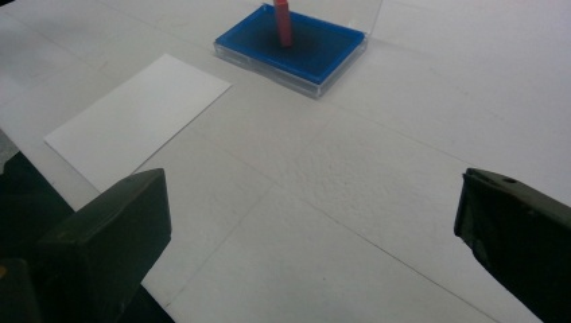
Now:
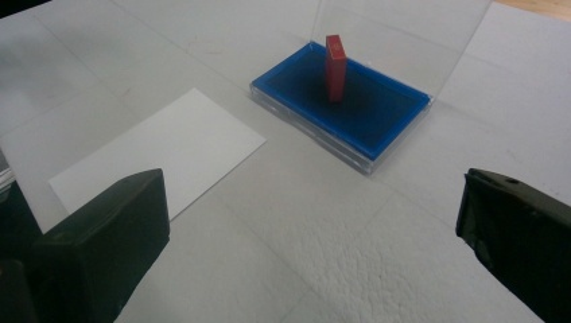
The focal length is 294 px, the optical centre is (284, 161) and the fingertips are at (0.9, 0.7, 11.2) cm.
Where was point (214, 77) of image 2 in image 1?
[182, 43]
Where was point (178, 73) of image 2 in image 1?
[149, 44]
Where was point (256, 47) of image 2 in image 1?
[217, 16]
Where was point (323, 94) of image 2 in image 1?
[276, 42]
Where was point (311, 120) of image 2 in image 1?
[267, 62]
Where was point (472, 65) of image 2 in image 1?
[401, 10]
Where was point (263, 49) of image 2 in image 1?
[223, 16]
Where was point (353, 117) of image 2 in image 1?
[302, 56]
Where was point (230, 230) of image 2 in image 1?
[206, 152]
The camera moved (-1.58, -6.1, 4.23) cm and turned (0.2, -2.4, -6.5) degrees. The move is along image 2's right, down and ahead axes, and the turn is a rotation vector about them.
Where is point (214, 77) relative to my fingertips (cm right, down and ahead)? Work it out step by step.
Same point in image 1: (182, 43)
Lens distortion: small
Without the rotation = (182, 43) rotated by (-0.2, 2.4, 6.5) degrees = (209, 36)
Disparity in y = 36 - 77 = -41 px
Pixels from centre = 36 - 161 = -125 px
Depth = (focal length * move down - pixels from centre * move ahead) / disparity = (294 * (-6.1) - (-125) * 4.23) / (-41) = (-1793.4 - (-528.75)) / (-41) = -1264.65 / (-41) = 30.8 cm
Right of the camera = (x - centre x) * depth / focal length = (214 - 284) * 30.8 / 294 = -7.3 cm
Down from the camera = (y - centre y) * depth / focal length = (77 - 161) * 30.8 / 294 = -8.8 cm
Offset = (right, down, depth) - fingertips = (-7.3, -8.8, 30.8) - (0.9, 0.7, 11.2) = (-8.2, -9.5, 19.6) cm
Would closing now pinch that exact spot? no
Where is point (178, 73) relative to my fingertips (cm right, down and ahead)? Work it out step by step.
Same point in image 1: (149, 44)
Lens distortion: small
Without the rotation = (149, 44) rotated by (-0.2, 2.4, 6.5) degrees = (177, 34)
Disparity in y = 34 - 73 = -39 px
Pixels from centre = 34 - 161 = -127 px
Depth = (focal length * move down - pixels from centre * move ahead) / disparity = (294 * (-6.1) - (-127) * 4.23) / (-39) = (-1793.4 - (-537.21)) / (-39) = -1256.19 / (-39) = 32.2 cm
Right of the camera: about -11.7 cm
Down from the camera: about -9.7 cm
Offset = (right, down, depth) - fingertips = (-11.7, -9.7, 32.2) - (0.9, 0.7, 11.2) = (-12.6, -10.4, 21.0) cm
Would closing now pinch that exact spot? no
